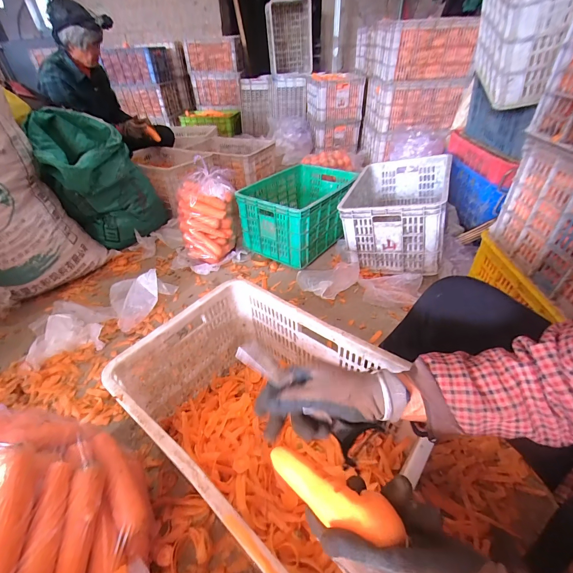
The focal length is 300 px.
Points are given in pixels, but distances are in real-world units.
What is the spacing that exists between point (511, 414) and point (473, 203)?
1.17 metres

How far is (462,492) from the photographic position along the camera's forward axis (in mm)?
605

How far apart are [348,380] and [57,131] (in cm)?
158.7

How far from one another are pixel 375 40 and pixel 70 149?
1.88 meters

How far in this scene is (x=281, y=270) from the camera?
1.21 m

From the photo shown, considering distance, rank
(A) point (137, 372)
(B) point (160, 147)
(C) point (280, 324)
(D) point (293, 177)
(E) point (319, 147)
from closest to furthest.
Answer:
(A) point (137, 372)
(C) point (280, 324)
(D) point (293, 177)
(B) point (160, 147)
(E) point (319, 147)

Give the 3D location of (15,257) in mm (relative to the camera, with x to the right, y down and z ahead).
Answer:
(-931, -101, 1017)

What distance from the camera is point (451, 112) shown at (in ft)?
5.70

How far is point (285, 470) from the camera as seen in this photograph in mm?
310

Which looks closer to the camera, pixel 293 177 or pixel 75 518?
pixel 75 518

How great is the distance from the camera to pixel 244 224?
127.2cm

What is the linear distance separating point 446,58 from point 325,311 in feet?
5.22

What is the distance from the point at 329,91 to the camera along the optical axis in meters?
2.07

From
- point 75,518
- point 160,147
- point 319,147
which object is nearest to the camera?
point 75,518

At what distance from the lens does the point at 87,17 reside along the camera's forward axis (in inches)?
54.62

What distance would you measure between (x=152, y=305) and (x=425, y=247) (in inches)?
37.76

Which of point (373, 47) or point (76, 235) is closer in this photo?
point (76, 235)

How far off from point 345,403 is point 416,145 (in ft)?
4.79

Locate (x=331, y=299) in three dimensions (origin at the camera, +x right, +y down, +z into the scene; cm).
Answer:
(15.7, 4.6, 104.1)

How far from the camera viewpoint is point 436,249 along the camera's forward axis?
0.99 metres

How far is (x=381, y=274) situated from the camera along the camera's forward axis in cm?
111.5

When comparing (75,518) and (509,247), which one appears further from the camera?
(509,247)

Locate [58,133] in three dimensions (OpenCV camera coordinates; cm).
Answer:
(-96.8, -65.0, 125.8)
